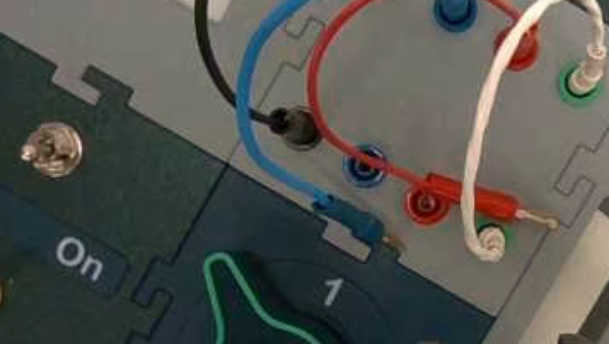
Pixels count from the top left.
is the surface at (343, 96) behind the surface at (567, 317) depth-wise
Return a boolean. false
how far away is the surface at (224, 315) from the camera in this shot 22.1 centimetres
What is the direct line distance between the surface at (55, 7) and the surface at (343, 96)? 9.6 centimetres
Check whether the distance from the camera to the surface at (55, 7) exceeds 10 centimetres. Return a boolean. true
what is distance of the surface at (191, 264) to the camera 24.5 centimetres
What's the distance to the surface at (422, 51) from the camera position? 23.2 centimetres
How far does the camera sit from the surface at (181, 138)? 24.8 centimetres
